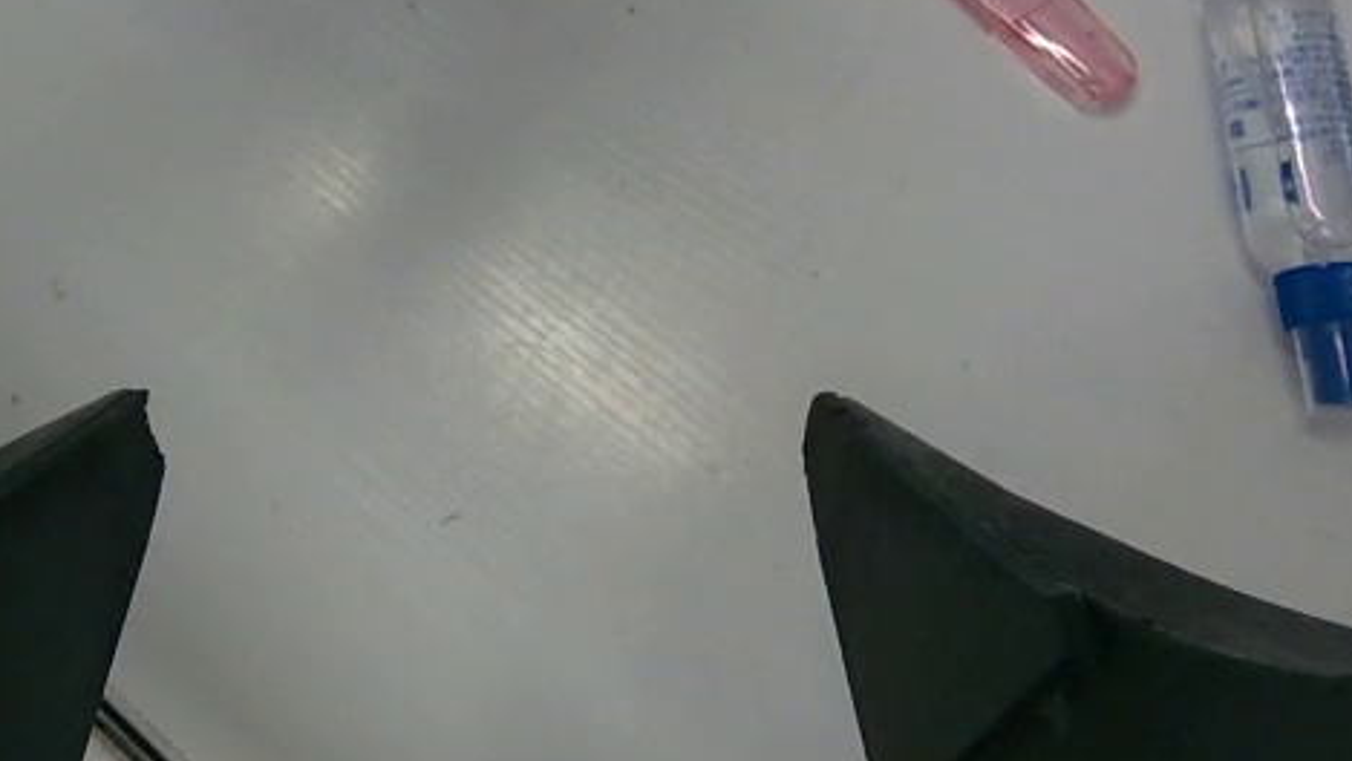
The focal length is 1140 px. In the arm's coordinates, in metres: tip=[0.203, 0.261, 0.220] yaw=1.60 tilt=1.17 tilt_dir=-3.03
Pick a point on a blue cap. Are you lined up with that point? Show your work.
Blue cap: pixel (1324, 306)
Spot straight below the gripper: (644, 533)
Gap right in the picture: about 0.188 m
Gap up in the picture: about 0.056 m
Picture right, in the arm's axes = (cos(yaw), sin(yaw)) = (cos(1.60), sin(1.60)) = (-0.029, 1.000)
Picture up, in the arm's axes = (-sin(yaw), cos(yaw)) = (-1.000, -0.029)
Move = gap right * picture right + gap up * picture up = 0.188 * (-0.029, 1.000) + 0.056 * (-1.000, -0.029) = (-0.061, 0.186) m
Target = tip + move = (0.203, 0.261) + (-0.061, 0.186) = (0.142, 0.447) m
Distance to move = sqrt((-0.061)^2 + 0.186^2) = 0.196 m
Lined up (within 0.02 m)? 0.196 >= 0.02, so no
